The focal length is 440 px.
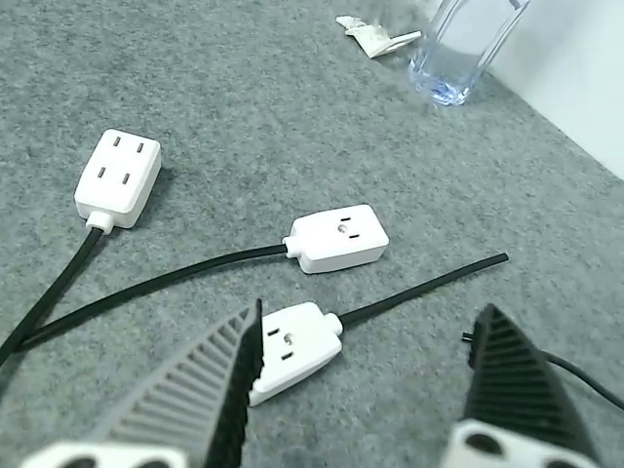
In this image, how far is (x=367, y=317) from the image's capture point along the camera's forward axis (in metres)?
0.230

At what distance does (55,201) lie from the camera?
8.69 inches

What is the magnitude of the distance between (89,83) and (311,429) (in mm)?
244

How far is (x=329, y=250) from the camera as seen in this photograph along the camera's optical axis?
22.8cm

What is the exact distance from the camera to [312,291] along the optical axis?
0.760ft

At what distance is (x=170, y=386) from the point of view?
9.1 cm

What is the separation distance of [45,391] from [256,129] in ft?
0.644

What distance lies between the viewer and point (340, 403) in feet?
0.651

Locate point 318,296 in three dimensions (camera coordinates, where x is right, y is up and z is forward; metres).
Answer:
(0.005, -0.032, 0.230)

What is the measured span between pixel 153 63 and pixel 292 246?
0.584 ft

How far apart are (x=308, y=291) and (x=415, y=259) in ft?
0.245

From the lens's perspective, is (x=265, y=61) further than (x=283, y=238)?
Yes

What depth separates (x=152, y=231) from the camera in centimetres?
22.7

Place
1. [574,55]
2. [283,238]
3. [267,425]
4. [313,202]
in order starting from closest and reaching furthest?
[267,425] → [283,238] → [313,202] → [574,55]

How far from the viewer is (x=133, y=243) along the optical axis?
0.721 feet

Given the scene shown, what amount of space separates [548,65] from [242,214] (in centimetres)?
33.9

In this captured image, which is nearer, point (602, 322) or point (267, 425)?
point (267, 425)

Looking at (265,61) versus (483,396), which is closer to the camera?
(483,396)

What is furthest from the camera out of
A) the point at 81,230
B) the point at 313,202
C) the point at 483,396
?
the point at 313,202

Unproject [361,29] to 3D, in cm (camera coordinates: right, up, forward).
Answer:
(4.7, 18.9, 40.5)

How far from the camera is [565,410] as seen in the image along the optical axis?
0.252 feet

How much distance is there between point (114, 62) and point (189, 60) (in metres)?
0.052

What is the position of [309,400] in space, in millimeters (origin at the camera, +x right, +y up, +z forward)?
(0, -73, 196)
